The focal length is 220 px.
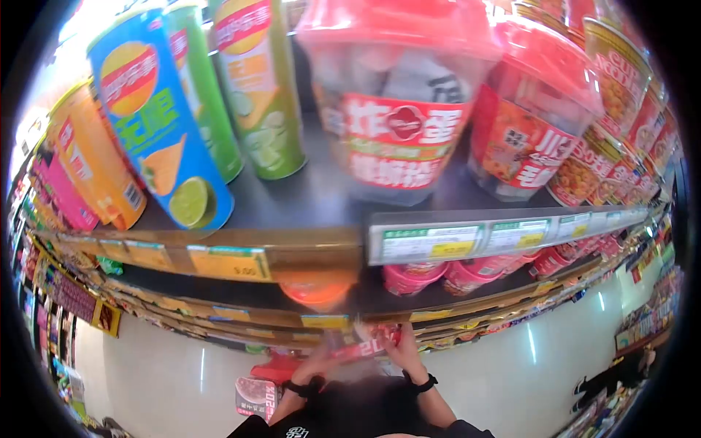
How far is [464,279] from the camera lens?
1.082 feet

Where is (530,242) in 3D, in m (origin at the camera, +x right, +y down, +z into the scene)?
(0.188, 0.029, 0.174)

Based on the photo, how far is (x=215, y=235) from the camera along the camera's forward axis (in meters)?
0.191

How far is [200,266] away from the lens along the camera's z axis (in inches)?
7.51

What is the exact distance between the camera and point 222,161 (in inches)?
8.31

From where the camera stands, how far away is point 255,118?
0.569 ft

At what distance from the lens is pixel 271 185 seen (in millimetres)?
238

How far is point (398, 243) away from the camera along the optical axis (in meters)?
0.167

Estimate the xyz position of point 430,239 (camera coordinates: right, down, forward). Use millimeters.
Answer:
(64, 19, 164)

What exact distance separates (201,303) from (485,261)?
0.544 meters

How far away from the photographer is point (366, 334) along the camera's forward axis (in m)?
0.462

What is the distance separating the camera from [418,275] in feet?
1.028

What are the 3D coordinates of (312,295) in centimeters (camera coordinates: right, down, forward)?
(-4.8, 11.0, 28.7)
